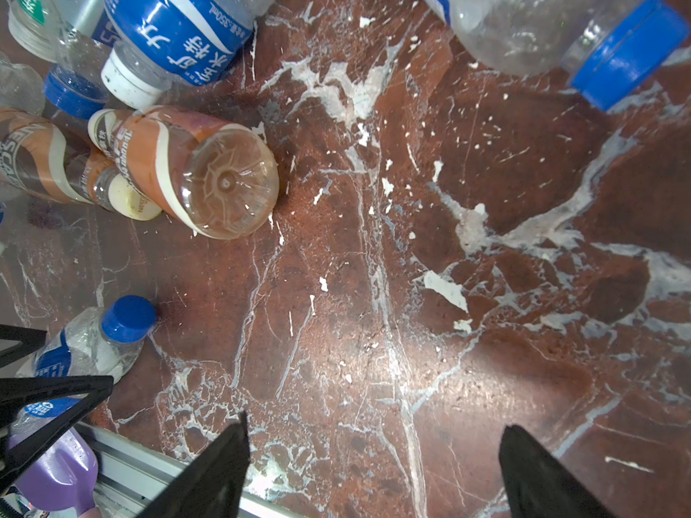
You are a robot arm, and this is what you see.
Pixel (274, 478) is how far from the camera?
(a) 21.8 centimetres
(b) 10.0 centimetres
a
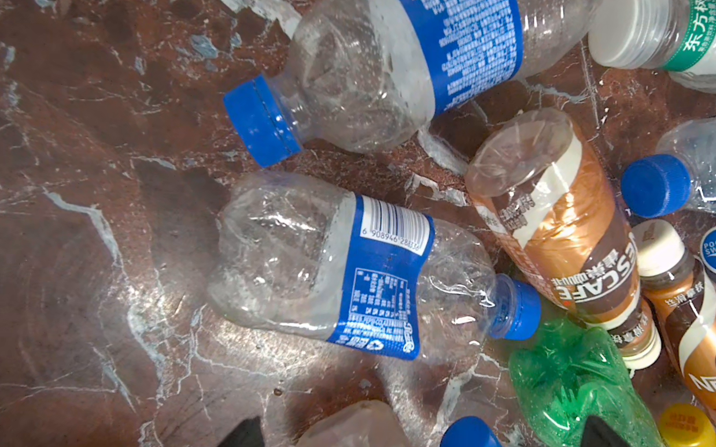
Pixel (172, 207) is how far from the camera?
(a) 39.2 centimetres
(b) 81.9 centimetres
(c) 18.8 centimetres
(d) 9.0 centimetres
c
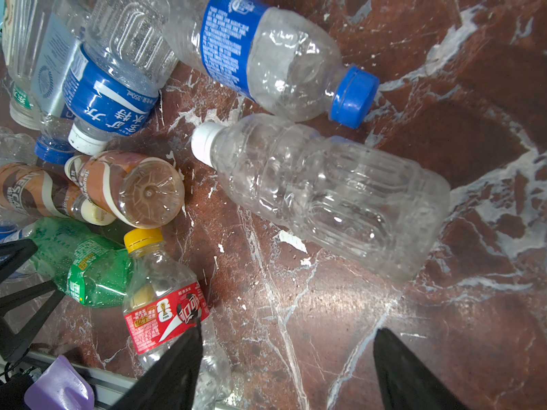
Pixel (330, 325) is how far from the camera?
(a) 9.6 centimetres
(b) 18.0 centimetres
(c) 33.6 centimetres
b
